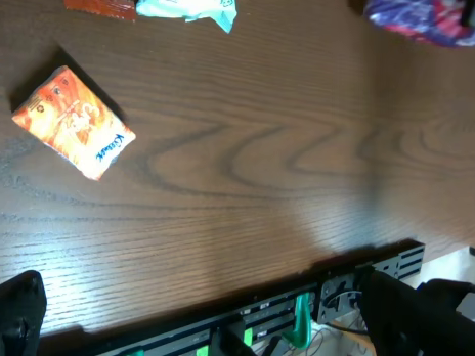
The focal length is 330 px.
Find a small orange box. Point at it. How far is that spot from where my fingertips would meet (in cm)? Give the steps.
Where the fingertips would meet: at (198, 290), depth: about 9.5 cm
Small orange box: at (74, 123), depth: about 23.7 cm
Forward = object depth - fingertip depth = 23.7 - 9.5 = 14.2 cm
Right of the fingertips: about -9.1 cm
Down from the fingertips: about -6.9 cm
Total distance = sqrt(forward^2 + right^2 + down^2) = sqrt(14.2^2 + (-9.1)^2 + (-6.9)^2) = 18.2 cm
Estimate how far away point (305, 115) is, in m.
0.411
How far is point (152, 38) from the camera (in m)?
0.290
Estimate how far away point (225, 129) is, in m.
0.349
